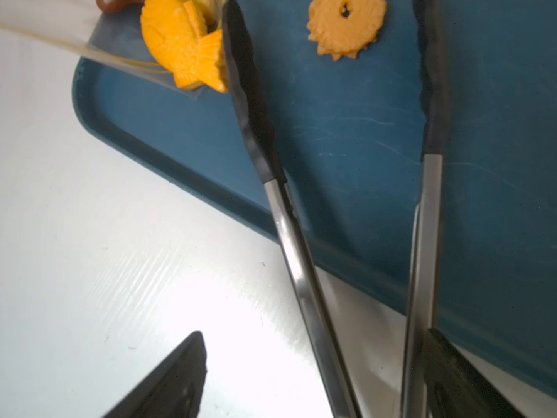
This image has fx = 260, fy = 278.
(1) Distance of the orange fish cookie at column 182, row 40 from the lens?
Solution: 0.147 metres
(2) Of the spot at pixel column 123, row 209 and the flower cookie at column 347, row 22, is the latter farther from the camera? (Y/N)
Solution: N
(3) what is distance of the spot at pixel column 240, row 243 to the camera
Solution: 0.151 metres
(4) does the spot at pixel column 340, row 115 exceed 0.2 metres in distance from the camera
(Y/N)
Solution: N
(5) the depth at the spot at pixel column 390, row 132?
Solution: 0.128 metres
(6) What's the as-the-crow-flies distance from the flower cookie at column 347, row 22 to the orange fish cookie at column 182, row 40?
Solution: 0.091 metres
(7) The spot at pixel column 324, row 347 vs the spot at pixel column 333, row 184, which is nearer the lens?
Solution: the spot at pixel column 324, row 347
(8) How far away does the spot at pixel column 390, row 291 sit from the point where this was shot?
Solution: 0.122 metres
